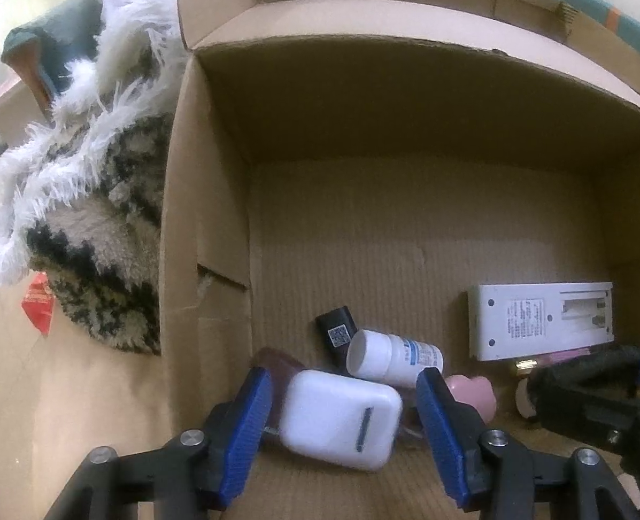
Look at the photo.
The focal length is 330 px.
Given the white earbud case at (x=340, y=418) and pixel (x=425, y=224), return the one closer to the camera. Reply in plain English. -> Looking at the white earbud case at (x=340, y=418) and pixel (x=425, y=224), what sits nearer the lens is the white earbud case at (x=340, y=418).
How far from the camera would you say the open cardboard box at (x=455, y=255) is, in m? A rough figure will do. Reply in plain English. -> The camera is separated from the open cardboard box at (x=455, y=255) by 0.19 meters.
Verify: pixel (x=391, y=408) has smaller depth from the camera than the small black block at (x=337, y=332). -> yep
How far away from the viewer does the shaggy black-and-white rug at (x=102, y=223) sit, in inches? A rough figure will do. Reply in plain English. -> The range from the camera to the shaggy black-and-white rug at (x=102, y=223) is 7 inches.
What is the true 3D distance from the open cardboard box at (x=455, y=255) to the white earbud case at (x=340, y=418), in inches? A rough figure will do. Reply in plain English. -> distance from the open cardboard box at (x=455, y=255) to the white earbud case at (x=340, y=418) is roughly 5 inches
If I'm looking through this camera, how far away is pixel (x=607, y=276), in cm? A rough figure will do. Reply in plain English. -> Along the camera's viewing axis, pixel (x=607, y=276) is 19 centimeters out.
